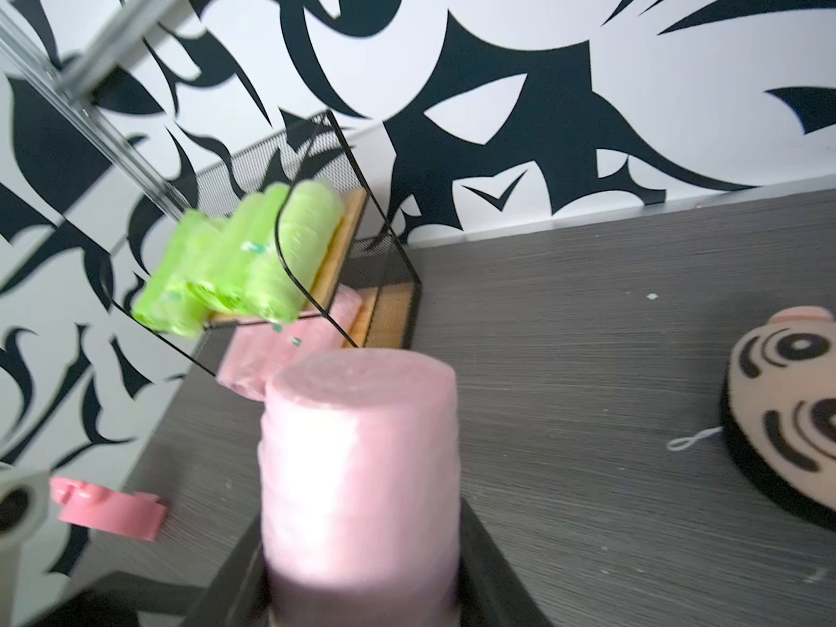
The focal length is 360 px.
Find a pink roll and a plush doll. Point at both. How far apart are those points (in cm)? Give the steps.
Pink roll: pixel (361, 429), depth ≈ 6.2 cm
Plush doll: pixel (794, 437), depth ≈ 19.5 cm
Difference across the image ≈ 23.4 cm
Depth difference = 19.5 - 6.2 = 13.3 cm
Distance = sqrt(difference across the image^2 + depth difference^2) = sqrt(23.4^2 + 13.3^2) = 26.9 cm
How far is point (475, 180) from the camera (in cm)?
48.4
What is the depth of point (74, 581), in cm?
52.4
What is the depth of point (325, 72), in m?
0.442
